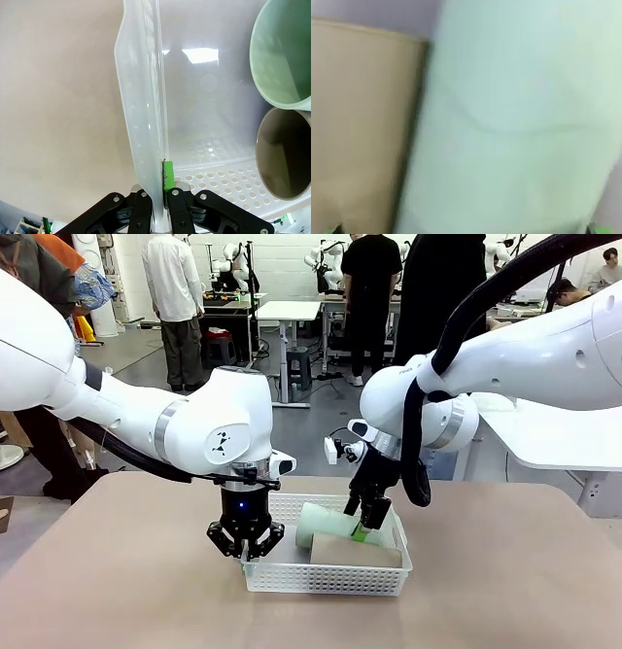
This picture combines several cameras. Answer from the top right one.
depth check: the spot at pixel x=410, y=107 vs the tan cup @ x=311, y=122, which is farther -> The spot at pixel x=410, y=107.
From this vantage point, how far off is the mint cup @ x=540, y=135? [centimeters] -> 13.4 centimeters.
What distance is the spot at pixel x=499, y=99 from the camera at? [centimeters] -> 13.4 centimeters.
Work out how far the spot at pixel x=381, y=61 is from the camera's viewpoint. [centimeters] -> 14.1 centimeters.
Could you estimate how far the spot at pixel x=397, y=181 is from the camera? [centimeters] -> 16.3 centimeters.
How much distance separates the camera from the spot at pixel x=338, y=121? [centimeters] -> 13.6 centimeters.
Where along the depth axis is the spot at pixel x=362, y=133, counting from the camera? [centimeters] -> 14.2 centimeters.
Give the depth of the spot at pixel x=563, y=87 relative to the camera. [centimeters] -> 13.1 centimeters.
